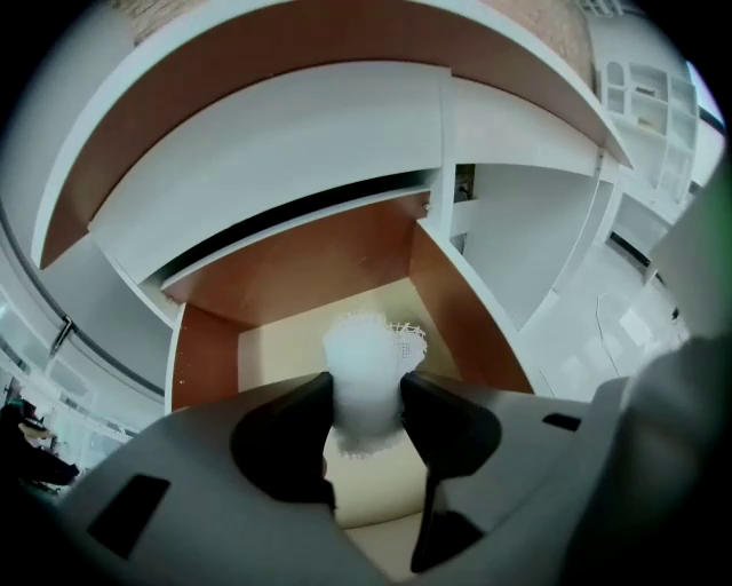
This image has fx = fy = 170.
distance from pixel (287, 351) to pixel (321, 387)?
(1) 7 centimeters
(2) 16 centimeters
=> (2) 16 centimeters
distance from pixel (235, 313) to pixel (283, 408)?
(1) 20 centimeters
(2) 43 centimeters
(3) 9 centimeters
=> (1) 20 centimeters
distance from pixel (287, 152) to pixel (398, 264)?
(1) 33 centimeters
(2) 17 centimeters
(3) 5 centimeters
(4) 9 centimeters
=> (2) 17 centimeters
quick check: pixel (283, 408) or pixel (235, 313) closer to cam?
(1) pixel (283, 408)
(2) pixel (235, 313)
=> (1) pixel (283, 408)
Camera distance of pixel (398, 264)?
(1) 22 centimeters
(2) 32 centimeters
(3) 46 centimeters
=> (1) 22 centimeters
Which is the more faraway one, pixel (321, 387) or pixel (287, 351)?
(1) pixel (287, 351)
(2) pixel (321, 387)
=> (1) pixel (287, 351)
